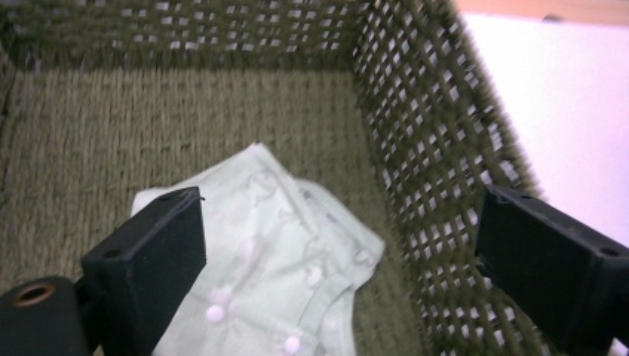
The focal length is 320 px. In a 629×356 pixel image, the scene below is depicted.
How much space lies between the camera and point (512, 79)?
359 millimetres

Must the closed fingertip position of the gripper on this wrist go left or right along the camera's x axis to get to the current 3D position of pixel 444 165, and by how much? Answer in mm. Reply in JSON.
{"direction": "right", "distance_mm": 64}

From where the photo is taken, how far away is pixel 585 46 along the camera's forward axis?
420 millimetres

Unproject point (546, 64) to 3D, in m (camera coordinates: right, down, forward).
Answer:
(0.280, -0.137, 0.385)

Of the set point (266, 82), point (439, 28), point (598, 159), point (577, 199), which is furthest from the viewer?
point (598, 159)

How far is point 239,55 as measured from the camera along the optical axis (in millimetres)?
263

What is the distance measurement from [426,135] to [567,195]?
21.7 centimetres

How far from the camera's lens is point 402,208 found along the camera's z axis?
229 millimetres

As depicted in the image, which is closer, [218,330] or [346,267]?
[218,330]

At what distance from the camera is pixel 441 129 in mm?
183

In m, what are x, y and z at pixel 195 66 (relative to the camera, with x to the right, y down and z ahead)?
(-0.093, -0.087, 0.249)

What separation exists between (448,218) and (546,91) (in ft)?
0.949

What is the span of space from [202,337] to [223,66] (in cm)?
19.5

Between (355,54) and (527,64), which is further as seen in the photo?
(527,64)

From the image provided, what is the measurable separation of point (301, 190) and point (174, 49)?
148mm

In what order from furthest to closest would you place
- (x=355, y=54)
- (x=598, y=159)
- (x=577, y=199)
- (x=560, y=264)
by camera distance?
(x=598, y=159) > (x=577, y=199) > (x=355, y=54) > (x=560, y=264)

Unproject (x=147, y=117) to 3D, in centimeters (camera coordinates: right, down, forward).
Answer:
(-11.7, -4.2, 22.4)

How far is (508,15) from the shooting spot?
438mm

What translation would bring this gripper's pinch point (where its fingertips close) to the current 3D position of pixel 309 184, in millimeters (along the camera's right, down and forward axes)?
(-14, -3, 122)

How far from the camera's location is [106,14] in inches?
8.47

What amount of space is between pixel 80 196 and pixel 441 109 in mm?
221

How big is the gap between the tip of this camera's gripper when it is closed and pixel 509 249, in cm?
5.2

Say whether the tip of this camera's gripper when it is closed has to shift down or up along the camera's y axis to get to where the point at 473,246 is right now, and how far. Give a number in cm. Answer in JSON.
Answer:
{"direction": "down", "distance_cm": 2.8}

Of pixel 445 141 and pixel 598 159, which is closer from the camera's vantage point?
pixel 445 141

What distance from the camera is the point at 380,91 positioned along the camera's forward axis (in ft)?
0.802

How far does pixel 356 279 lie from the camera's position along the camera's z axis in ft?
0.710

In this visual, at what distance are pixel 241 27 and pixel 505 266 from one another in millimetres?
236
